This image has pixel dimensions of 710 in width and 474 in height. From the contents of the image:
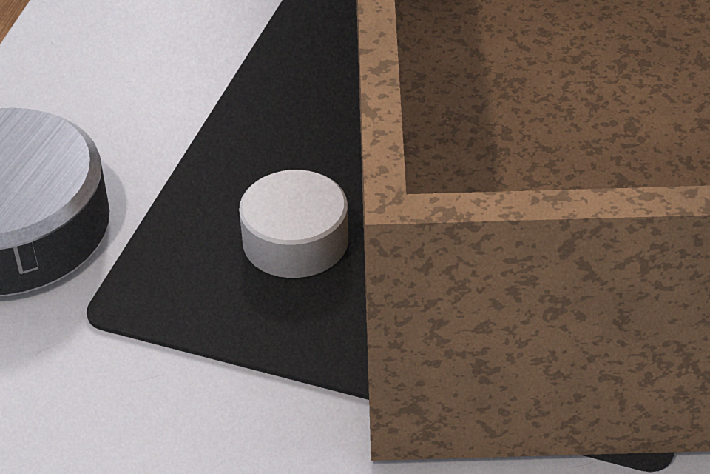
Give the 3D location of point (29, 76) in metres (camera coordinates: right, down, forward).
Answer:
(-0.153, -0.075, 0.736)

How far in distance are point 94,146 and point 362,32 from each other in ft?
0.498

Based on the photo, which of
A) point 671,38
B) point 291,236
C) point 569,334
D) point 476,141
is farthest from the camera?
point 671,38

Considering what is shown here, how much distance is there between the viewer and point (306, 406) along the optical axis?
59.2cm

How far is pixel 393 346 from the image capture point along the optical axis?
526mm

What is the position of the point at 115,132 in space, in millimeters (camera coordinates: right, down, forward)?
(-108, -47, 707)

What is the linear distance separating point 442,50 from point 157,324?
205mm

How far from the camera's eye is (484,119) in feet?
2.293

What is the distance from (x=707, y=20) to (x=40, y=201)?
0.330m

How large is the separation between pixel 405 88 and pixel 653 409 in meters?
0.223

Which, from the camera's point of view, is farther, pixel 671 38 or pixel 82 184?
pixel 671 38

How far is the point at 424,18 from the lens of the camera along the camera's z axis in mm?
752

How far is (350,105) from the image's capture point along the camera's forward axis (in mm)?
712

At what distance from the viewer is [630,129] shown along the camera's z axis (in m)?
0.692

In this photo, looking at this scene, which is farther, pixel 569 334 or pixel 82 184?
pixel 82 184

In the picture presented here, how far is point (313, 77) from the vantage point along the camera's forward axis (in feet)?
2.387

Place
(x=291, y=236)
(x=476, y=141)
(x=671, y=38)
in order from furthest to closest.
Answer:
(x=671, y=38) > (x=476, y=141) > (x=291, y=236)

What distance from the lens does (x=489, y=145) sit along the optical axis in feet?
2.252

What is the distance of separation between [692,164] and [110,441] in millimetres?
276

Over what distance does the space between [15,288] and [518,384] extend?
0.214m

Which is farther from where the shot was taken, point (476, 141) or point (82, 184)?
point (476, 141)

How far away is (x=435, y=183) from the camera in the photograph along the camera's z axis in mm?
670

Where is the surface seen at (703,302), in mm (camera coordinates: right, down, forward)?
(114, 21, 513)
